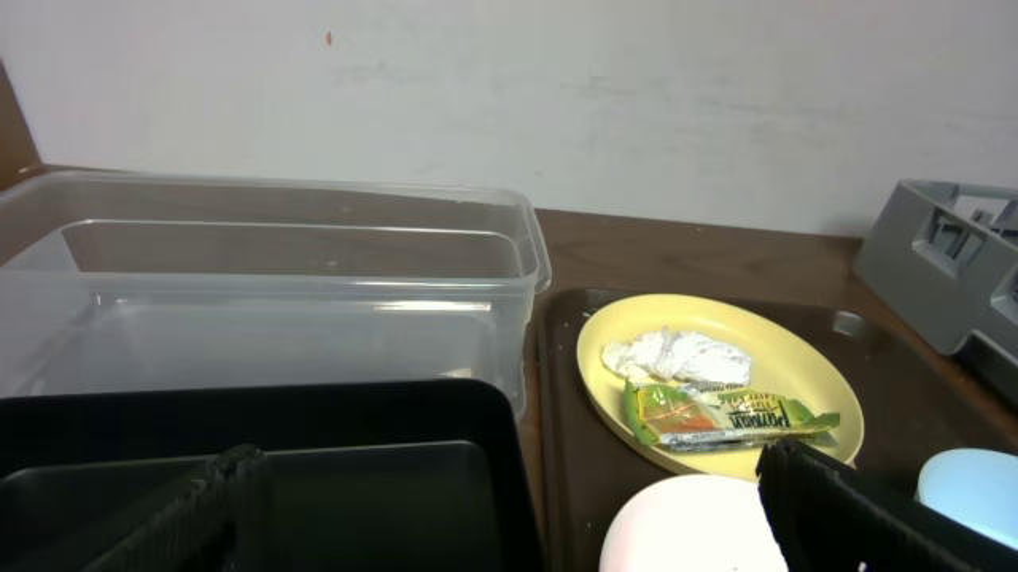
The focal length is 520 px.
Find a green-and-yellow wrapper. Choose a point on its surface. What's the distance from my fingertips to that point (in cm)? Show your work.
Where the fingertips would meet: pixel (508, 470), depth ≈ 9.5 cm
Green-and-yellow wrapper: pixel (684, 421), depth ≈ 31.1 cm
Forward = object depth - fingertip depth = 31.1 - 9.5 = 21.6 cm
Right of the fingertips ≈ 10.4 cm
Down from the fingertips ≈ 4.7 cm
Straight-line distance = sqrt(forward^2 + right^2 + down^2) = sqrt(21.6^2 + 10.4^2 + 4.7^2) = 24.4 cm
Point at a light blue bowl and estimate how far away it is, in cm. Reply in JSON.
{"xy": [971, 475], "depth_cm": 27.0}
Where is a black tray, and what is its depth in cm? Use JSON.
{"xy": [924, 423], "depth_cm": 35.1}
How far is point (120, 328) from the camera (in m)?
0.273
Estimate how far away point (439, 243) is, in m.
0.394
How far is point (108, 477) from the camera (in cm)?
26.2
